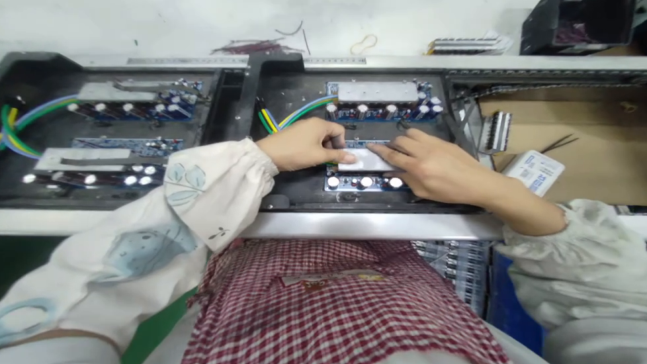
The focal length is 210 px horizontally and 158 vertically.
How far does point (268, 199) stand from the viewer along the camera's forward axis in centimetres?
22.7

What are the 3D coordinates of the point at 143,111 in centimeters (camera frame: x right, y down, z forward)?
(-26.4, -13.8, 29.8)

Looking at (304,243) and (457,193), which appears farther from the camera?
(304,243)

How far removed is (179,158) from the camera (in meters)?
0.188

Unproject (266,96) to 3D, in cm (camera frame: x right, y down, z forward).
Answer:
(-8.9, -17.6, 30.4)

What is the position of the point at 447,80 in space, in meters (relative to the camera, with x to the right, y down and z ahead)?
(0.191, -0.206, 0.290)

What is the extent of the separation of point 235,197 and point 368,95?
23.4cm

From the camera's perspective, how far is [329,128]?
22.0cm

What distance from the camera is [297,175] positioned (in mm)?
278

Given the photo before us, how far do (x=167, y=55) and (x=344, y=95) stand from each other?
1.223ft

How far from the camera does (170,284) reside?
207 millimetres

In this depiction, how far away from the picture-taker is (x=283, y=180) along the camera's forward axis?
0.912ft

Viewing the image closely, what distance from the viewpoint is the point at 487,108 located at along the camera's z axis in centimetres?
39.9

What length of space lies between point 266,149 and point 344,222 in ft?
0.663

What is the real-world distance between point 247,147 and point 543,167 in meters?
0.480

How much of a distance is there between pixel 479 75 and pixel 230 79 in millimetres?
423

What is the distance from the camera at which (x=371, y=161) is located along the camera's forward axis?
0.242m

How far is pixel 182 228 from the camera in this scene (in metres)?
0.183

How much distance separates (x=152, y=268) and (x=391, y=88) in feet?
1.198
